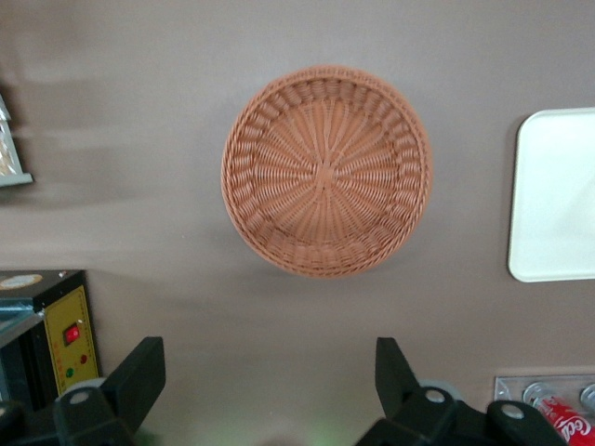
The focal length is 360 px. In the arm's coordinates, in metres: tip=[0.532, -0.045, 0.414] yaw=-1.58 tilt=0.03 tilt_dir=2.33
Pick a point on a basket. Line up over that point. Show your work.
Basket: pixel (325, 169)
Spot straight below the gripper: (296, 213)
Offset right in the picture ≈ 0.044 m
Offset up in the picture ≈ 0.066 m
Picture right, in the arm's axes = (cos(yaw), sin(yaw)) = (cos(-1.58), sin(-1.58)) = (-0.009, -1.000)
Picture up, in the arm's axes = (-sin(yaw), cos(yaw)) = (1.000, -0.009)
Move = offset right × picture right + offset up × picture up = 0.044 × (-0.009, -1.000) + 0.066 × (1.000, -0.009) = (0.066, -0.045) m
New position = tip + move = (0.532, -0.045) + (0.066, -0.045) = (0.598, -0.090) m
Distance to move = √(0.066² + (-0.045)²) = 0.080 m
Already lined up (within 0.02 m)? 0.080 ≥ 0.02, so no
